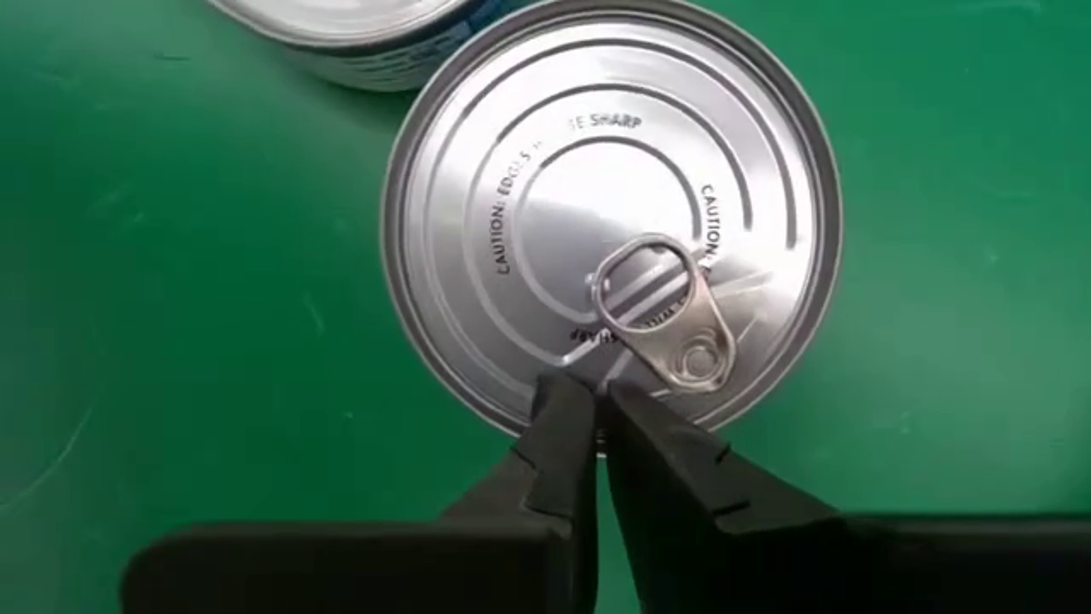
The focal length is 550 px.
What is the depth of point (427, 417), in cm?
13.2
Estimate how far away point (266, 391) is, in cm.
13.4
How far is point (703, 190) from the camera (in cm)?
10.1
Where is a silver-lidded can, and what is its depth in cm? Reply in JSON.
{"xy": [611, 125], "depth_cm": 10.1}
